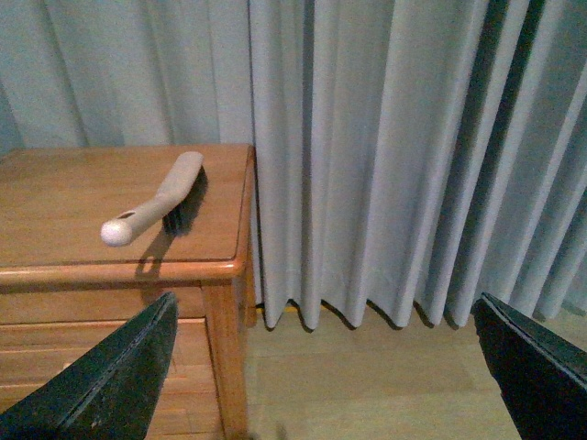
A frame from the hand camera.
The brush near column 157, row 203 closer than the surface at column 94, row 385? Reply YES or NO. NO
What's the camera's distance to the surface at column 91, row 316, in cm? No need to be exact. The camera is 44 cm from the surface at column 91, row 316.
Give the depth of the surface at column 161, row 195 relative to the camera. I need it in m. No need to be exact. Close to 0.39 m.
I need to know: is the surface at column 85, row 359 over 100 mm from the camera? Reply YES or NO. NO
